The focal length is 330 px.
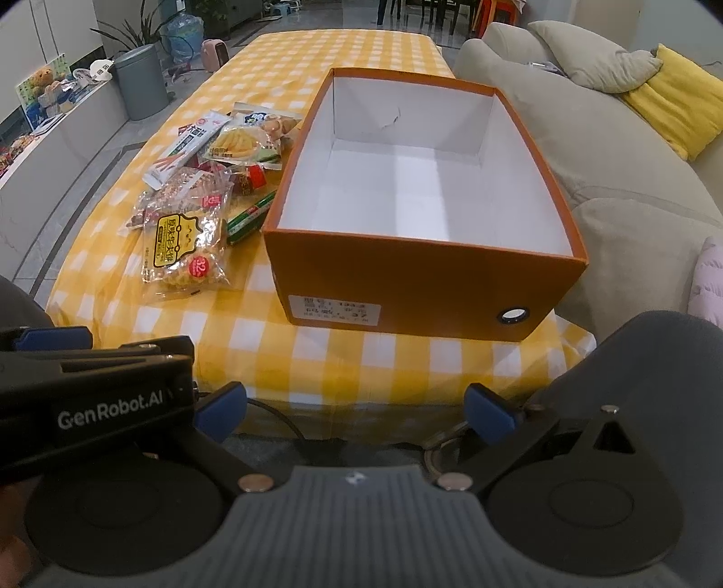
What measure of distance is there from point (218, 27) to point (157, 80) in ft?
4.878

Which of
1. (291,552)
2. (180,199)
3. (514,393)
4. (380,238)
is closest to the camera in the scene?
(291,552)

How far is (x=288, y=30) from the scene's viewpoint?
2.317m

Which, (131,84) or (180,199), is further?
(131,84)

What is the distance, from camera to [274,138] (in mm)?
390

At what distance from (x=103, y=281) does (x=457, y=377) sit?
16.24 inches

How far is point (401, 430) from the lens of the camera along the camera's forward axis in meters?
0.373

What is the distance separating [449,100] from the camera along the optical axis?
359 millimetres

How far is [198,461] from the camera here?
0.063m

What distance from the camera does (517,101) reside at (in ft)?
2.192

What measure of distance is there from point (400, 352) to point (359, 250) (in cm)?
12.2

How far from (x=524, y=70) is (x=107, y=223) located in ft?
3.636

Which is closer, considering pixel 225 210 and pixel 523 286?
pixel 523 286

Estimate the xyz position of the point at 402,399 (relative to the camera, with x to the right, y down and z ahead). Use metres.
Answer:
(0.043, 0.085, 0.296)

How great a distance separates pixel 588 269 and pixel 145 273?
0.608m

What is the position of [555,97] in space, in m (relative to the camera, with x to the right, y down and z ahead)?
(0.515, -0.531, 0.636)

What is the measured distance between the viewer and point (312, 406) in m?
0.304

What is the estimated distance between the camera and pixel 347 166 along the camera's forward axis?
1.300 ft

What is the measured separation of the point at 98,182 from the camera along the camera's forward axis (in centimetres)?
106.3

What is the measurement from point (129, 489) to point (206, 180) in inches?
14.85

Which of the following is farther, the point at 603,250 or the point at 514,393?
the point at 603,250

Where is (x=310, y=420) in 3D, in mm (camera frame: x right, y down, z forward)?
(-46, 121, 338)

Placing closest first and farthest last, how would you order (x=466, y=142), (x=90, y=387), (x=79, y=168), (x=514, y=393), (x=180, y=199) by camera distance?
(x=90, y=387) → (x=514, y=393) → (x=180, y=199) → (x=466, y=142) → (x=79, y=168)
